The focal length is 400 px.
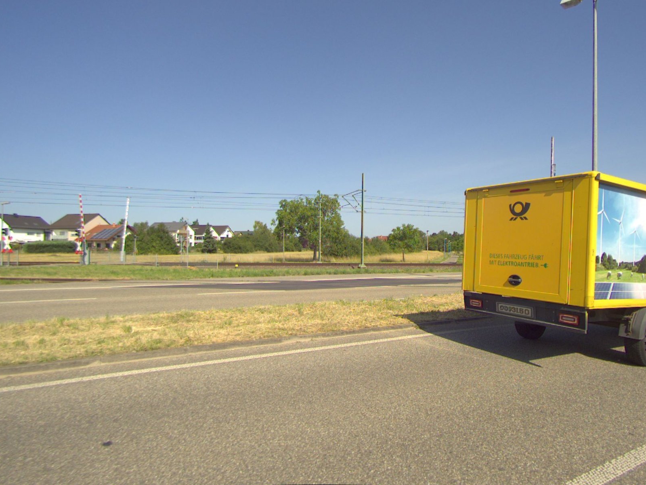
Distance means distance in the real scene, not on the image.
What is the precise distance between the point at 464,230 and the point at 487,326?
3.49 ft

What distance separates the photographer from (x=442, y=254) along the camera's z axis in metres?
4.82

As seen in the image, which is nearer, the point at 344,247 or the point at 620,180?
the point at 620,180

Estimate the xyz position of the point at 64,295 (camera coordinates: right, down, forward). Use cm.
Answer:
(-744, 146, 1140)

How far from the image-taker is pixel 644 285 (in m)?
5.13

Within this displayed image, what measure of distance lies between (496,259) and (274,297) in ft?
27.8

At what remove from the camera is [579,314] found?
4712 mm

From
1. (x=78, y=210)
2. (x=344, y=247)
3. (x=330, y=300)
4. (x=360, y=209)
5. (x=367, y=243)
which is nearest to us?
(x=330, y=300)

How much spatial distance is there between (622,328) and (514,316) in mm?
2835

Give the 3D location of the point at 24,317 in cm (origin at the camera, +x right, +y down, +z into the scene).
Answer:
(-618, 149, 819)

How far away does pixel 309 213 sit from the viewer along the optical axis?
183 feet

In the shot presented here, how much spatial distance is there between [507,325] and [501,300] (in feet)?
0.84

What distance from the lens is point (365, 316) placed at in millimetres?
7702

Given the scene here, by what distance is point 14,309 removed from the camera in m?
9.11

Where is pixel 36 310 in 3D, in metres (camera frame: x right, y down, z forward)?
(-6.55, 1.49, 9.07)

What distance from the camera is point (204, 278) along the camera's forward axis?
712 inches

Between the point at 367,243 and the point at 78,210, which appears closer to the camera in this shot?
the point at 78,210

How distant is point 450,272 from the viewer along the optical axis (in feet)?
15.4

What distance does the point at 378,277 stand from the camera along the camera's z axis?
1927cm

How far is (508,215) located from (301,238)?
52.9 metres

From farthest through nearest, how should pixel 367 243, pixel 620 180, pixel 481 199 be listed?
pixel 367 243 → pixel 620 180 → pixel 481 199

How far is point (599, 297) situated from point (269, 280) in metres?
13.9

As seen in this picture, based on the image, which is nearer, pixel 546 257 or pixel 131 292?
pixel 546 257
